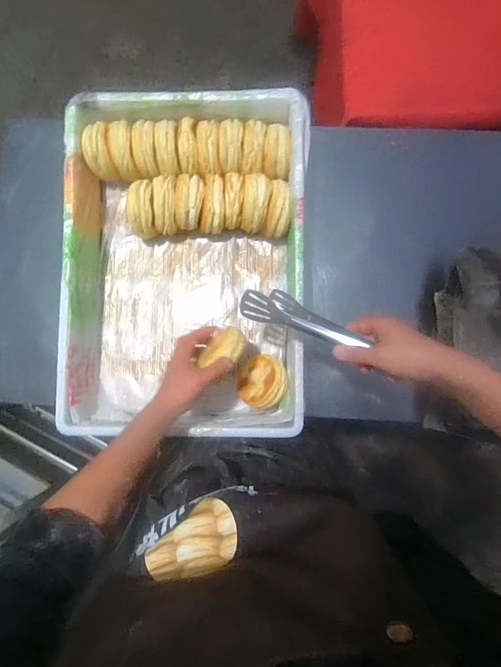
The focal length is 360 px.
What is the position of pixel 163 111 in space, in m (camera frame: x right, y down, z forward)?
(-0.157, -0.399, 0.648)

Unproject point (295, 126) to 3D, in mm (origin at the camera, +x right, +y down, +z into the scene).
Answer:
(78, -361, 629)

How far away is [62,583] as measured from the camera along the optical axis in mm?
358

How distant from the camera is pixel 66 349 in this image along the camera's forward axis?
612mm

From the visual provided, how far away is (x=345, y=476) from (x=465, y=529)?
19.73 inches

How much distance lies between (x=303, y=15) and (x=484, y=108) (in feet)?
3.513

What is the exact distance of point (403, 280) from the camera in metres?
0.769

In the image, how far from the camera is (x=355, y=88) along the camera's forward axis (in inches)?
34.56

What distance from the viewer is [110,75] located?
163.4 cm

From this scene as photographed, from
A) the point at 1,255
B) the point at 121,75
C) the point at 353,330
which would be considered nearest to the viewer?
the point at 353,330

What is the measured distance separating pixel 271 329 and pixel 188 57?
1.603 meters

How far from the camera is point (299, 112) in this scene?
0.629 m

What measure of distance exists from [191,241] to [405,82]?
0.671m

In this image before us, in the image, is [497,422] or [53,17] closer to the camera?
[497,422]

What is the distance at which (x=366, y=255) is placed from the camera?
76.7 centimetres

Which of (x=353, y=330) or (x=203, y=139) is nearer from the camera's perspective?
(x=353, y=330)

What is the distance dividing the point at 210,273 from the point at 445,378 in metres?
0.473

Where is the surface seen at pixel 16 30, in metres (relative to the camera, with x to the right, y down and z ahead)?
(-1.080, -1.399, 1.665)

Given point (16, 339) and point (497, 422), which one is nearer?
point (497, 422)

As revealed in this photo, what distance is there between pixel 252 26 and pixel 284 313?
1719mm

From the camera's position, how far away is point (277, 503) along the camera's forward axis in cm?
35.2

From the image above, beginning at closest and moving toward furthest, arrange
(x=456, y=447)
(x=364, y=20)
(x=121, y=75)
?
(x=364, y=20), (x=456, y=447), (x=121, y=75)

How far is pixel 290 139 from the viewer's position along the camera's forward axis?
62.8 cm
